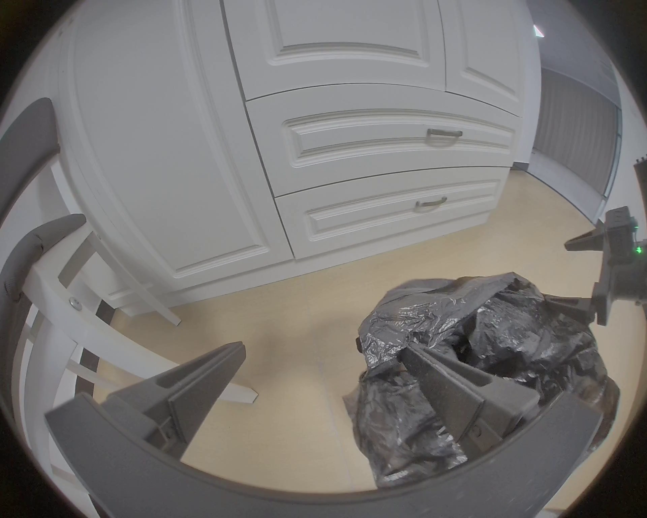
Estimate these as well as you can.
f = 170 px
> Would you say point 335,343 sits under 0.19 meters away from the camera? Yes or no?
no
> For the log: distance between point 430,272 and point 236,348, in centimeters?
approximately 52.7 centimeters
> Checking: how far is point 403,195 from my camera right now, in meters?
approximately 0.396 meters
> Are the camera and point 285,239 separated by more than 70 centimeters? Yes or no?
no
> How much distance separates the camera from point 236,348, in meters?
approximately 0.084 meters
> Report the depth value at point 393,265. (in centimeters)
approximately 50.4 centimeters
